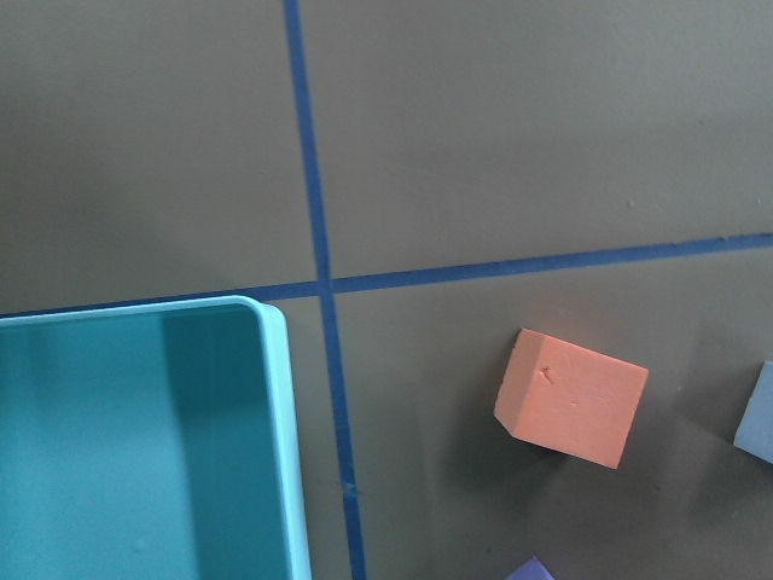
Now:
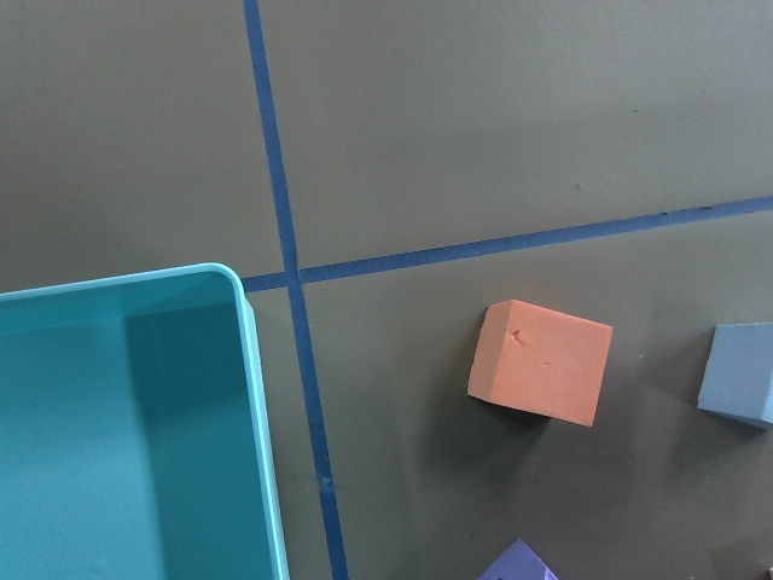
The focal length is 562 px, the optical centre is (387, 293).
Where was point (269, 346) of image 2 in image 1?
[300, 354]
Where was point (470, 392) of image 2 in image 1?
[496, 414]
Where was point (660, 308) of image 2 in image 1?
[705, 339]
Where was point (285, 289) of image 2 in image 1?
[317, 298]
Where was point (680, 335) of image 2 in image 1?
[724, 368]
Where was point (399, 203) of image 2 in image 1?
[437, 216]
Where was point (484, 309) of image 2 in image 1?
[518, 330]
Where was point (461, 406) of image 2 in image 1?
[487, 426]
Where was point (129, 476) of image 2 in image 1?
[165, 468]
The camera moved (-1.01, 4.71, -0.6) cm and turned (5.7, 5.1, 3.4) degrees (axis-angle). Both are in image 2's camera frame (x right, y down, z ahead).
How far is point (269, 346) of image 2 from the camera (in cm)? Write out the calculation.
Same point in image 1: (300, 354)
Lens distortion: small
Corrected for the turn = (300, 354) rotated by (-5.7, -5.1, -3.4) degrees = (252, 420)
Parallax in y = 420 − 346 = 74 px
Pixels from centre = 420 − 293 = 127 px
Depth = (focal length × move down − pixels from centre × move ahead) / parallax = (562 × 4.71 − 127 × (-0.6)) / 74 = (2647.02 − (-76.2)) / 74 = 2723.22 / 74 = 36.8 cm
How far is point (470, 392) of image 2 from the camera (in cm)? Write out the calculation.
Same point in image 1: (496, 414)
Lens distortion: small
Corrected for the turn = (496, 414) rotated by (-5.7, -5.1, -3.4) degrees = (456, 466)
Parallax in y = 466 − 392 = 74 px
Pixels from centre = 466 − 293 = 173 px
Depth = (focal length × move down − pixels from centre × move ahead) / parallax = (562 × 4.71 − 173 × (-0.6)) / 74 = (2647.02 − (-103.8)) / 74 = 2750.82 / 74 = 37.2 cm
